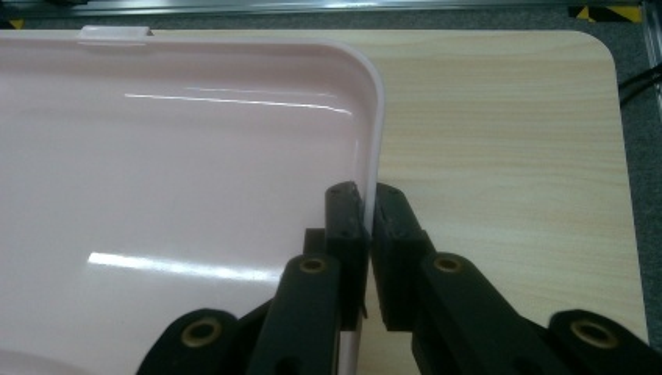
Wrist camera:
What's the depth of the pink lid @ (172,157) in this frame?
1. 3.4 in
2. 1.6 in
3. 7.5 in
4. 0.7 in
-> 3
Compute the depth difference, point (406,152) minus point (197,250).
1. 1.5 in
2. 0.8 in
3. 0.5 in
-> 1
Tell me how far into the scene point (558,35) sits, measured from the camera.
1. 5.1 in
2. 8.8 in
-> 2
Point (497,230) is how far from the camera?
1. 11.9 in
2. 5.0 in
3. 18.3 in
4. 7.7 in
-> 4
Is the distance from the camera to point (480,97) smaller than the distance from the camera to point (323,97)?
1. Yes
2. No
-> 2
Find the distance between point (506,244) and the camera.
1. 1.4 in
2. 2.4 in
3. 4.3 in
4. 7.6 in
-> 4
